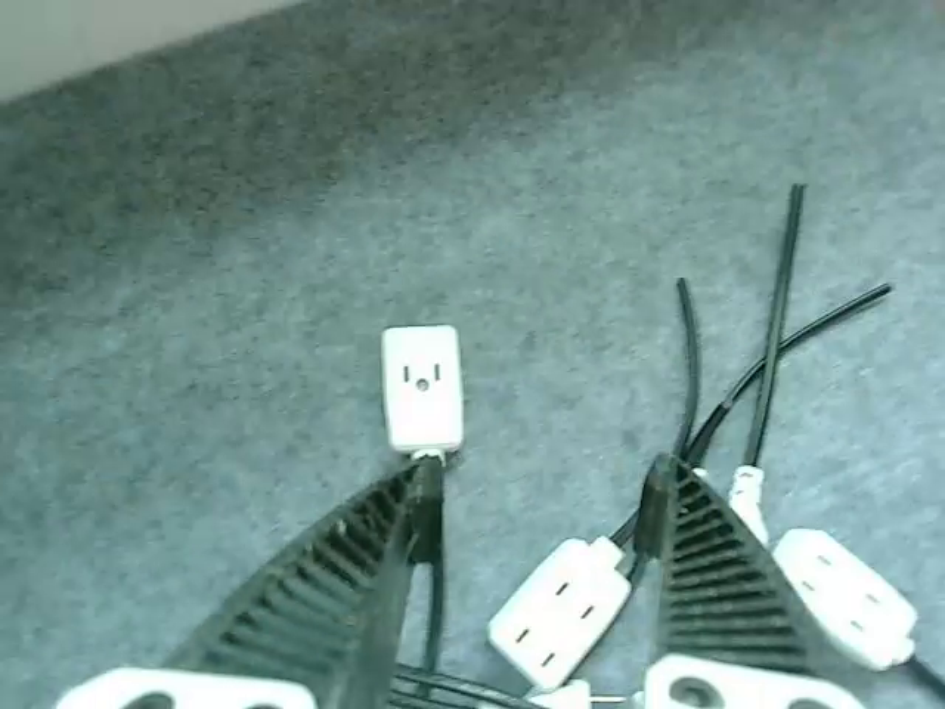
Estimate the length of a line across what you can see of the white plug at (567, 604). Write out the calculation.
Real size ≈ 6.1 cm
Edge pixels: (515, 665), (617, 548)
Size in pixels = sqrt((617 - 515)^2 + (665 - 548)^2) = 155 px
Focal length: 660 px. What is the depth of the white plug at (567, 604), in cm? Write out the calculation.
Distance = focal length * real size / size in pixels = 660 * 6.1 / 155 = 26.0 cm
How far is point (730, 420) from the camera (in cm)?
31.8
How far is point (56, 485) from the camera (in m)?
0.289
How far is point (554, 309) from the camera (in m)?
0.327
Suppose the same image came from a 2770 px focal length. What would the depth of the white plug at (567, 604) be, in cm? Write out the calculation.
Distance = focal length * real size / size in pixels = 2770 * 6.1 / 155 = 109.0 cm
